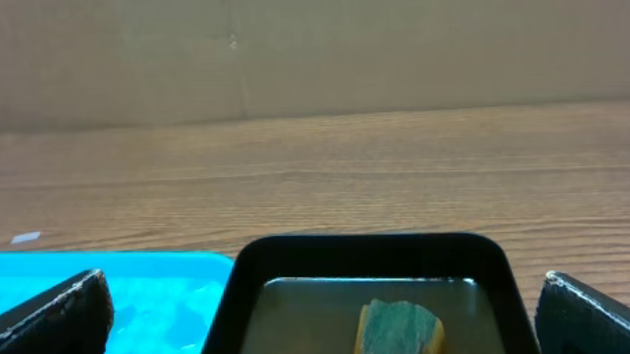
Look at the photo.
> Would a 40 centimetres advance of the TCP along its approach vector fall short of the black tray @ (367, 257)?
nope
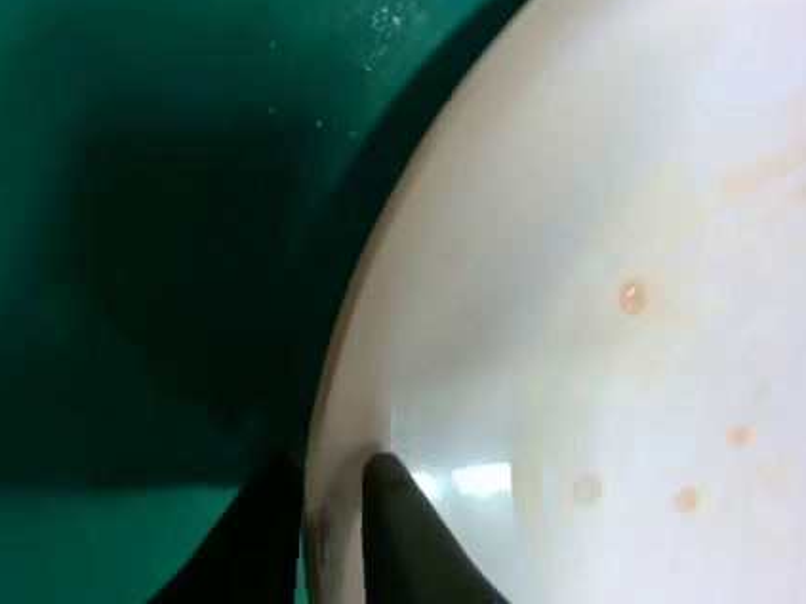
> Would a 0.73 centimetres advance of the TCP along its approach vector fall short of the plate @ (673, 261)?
yep
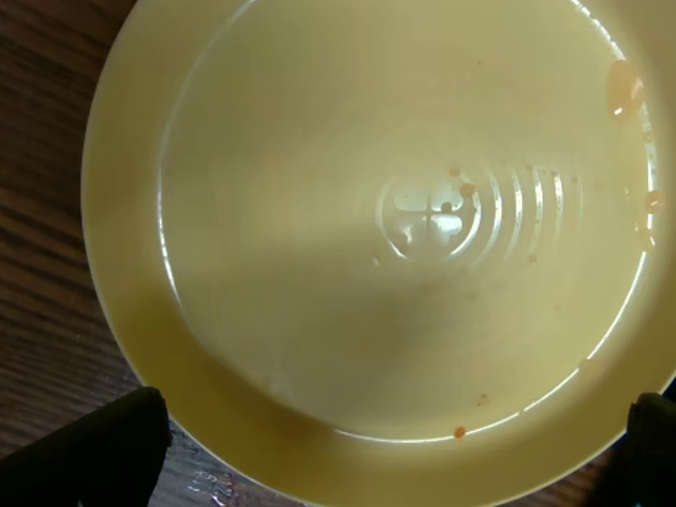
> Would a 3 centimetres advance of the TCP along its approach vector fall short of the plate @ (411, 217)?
yep
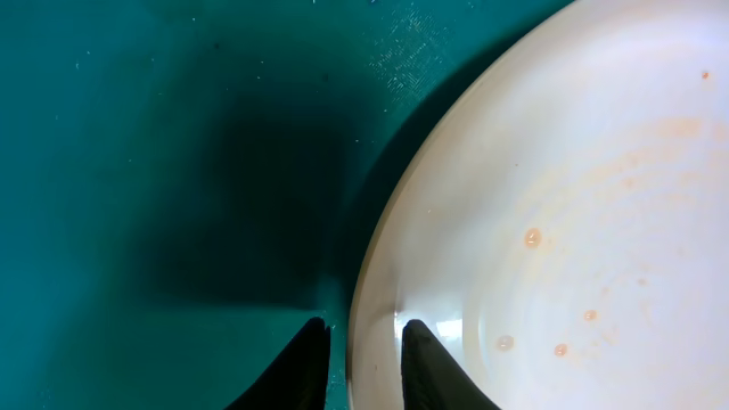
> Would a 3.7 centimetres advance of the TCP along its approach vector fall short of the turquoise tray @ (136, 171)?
nope
